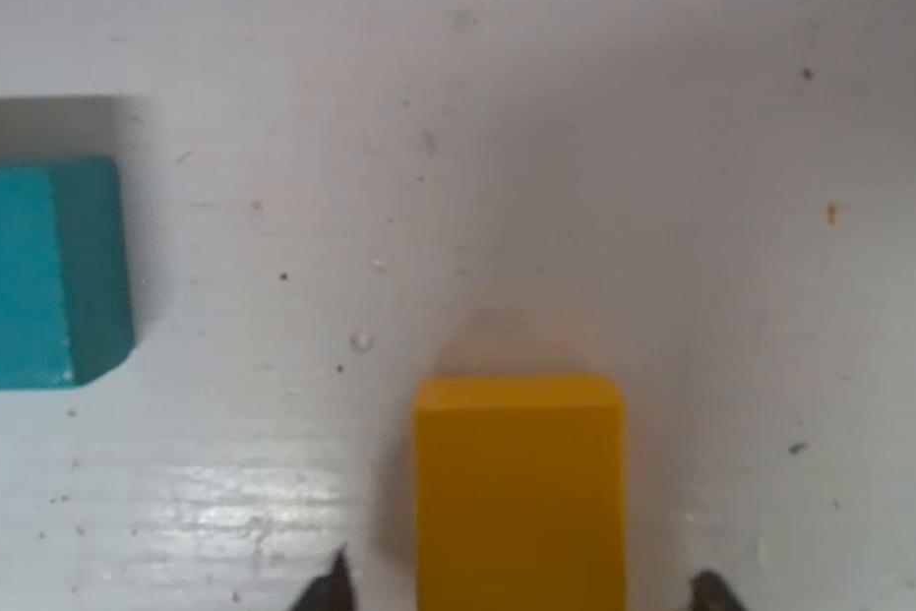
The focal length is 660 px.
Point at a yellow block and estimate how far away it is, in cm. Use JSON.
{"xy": [527, 596], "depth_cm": 8.3}
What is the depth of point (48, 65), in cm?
9.3
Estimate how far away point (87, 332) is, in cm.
9.0
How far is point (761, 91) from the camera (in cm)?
9.8
